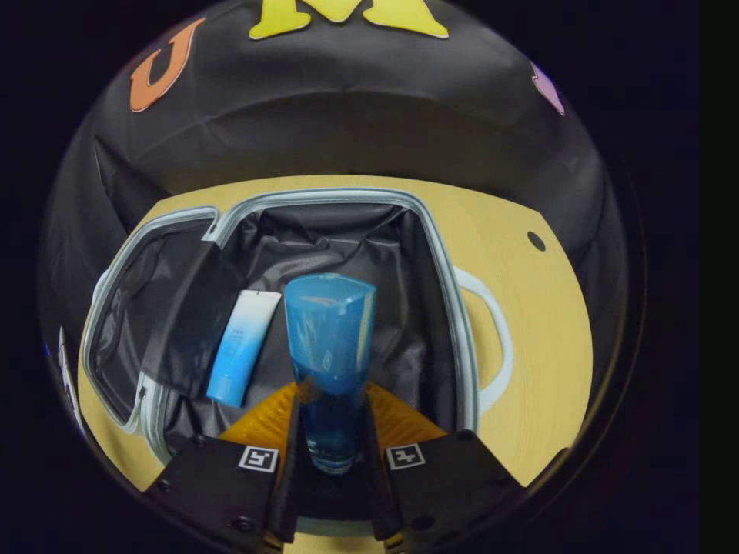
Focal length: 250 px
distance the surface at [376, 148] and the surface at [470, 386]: 544 mm
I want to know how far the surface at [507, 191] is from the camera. 576 mm
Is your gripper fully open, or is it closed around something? Closed around something
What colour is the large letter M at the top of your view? Yellow
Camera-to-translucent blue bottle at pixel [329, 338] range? 83 mm
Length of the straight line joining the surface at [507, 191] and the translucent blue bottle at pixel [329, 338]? 693 mm
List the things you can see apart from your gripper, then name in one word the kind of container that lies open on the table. Bag
